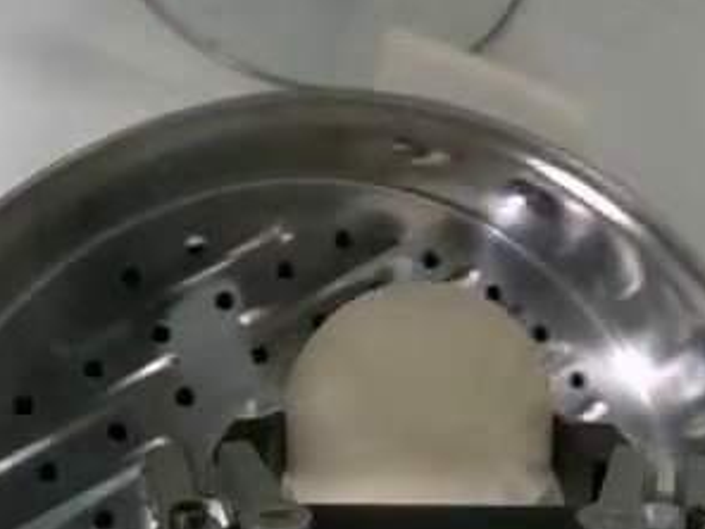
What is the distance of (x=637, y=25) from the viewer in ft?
1.721

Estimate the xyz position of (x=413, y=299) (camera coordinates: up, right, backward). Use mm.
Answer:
(-10, 18, -236)

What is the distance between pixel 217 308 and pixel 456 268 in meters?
0.089

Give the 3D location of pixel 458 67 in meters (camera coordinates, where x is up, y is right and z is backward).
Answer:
(0.068, 0.037, -0.272)

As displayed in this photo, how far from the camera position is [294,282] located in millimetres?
295

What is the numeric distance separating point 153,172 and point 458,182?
0.337 feet

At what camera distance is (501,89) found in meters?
0.272

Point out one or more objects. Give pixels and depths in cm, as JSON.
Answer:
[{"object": "baozi", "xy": [410, 401], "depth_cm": 22.9}]

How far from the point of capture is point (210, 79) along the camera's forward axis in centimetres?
45.6

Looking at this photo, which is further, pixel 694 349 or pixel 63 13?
pixel 63 13

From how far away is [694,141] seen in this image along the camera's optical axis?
51.6 centimetres

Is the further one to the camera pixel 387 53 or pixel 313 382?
pixel 387 53

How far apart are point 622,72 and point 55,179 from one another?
0.408 meters

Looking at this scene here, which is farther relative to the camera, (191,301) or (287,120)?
(191,301)

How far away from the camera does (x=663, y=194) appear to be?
1.655 ft

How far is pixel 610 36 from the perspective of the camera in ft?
1.698

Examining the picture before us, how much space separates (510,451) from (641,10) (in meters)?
0.406

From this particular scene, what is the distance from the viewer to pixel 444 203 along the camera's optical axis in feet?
0.947
